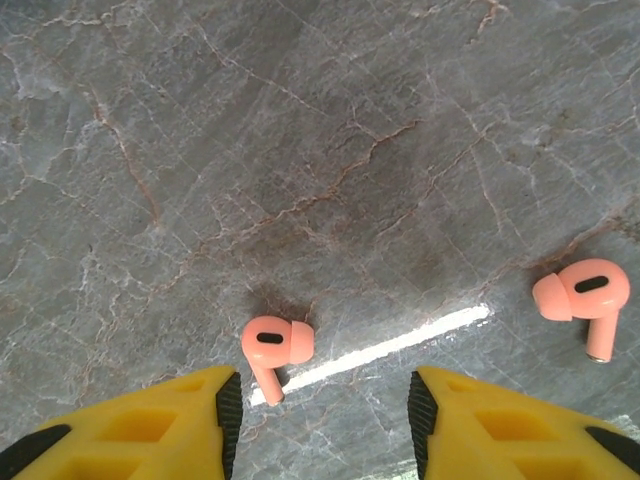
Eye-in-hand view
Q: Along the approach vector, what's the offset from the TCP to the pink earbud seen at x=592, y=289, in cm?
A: 1.5 cm
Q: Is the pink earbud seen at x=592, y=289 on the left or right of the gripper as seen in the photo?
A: right
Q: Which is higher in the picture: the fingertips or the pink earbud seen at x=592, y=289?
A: the pink earbud seen at x=592, y=289
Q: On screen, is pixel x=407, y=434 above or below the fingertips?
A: below
